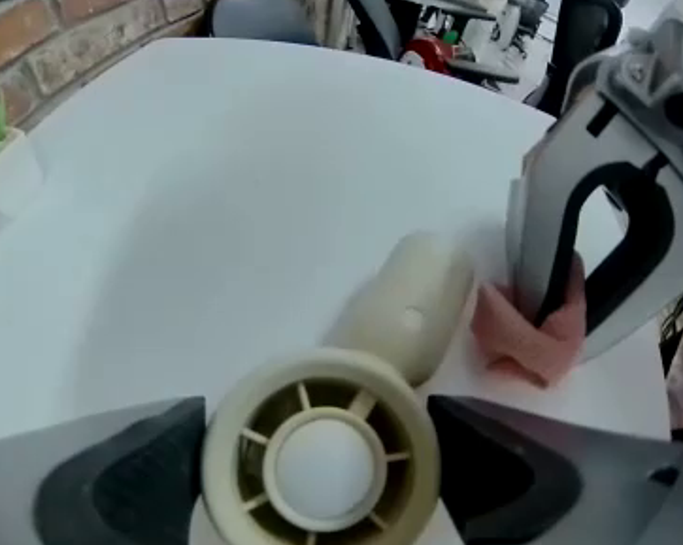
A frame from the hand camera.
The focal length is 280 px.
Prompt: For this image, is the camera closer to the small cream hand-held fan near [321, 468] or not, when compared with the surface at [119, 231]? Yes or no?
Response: yes

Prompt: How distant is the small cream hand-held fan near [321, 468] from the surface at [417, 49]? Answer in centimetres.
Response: 119.0 centimetres

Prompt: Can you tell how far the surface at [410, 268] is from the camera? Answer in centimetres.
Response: 11.4 centimetres

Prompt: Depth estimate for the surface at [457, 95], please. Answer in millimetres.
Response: 279 millimetres

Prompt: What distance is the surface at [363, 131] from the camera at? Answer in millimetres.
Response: 214 millimetres

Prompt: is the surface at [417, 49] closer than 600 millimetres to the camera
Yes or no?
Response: no

